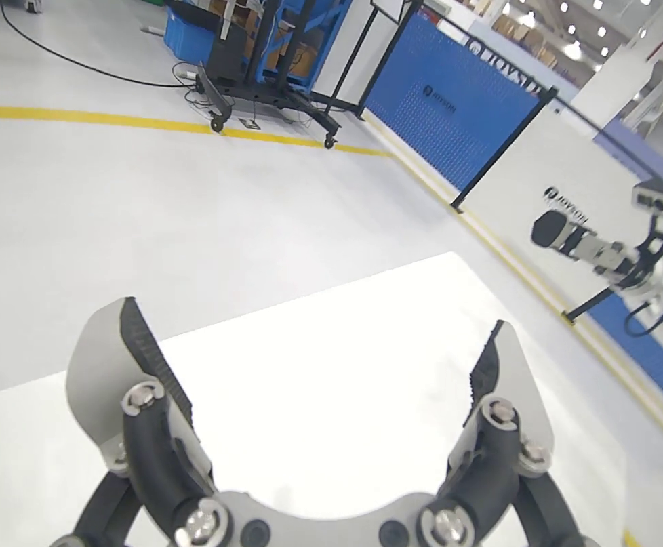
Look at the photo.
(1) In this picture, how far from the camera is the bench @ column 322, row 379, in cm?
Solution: The camera is 36.5 cm from the bench @ column 322, row 379.
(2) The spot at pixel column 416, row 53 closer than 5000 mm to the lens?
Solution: yes
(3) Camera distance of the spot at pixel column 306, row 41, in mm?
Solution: About 2727 mm from the camera.
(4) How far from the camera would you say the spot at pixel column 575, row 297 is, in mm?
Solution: Approximately 2740 mm.
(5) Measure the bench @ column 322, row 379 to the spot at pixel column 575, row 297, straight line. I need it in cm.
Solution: It comes to 318.7 cm.
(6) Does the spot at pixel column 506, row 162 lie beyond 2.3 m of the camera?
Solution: yes
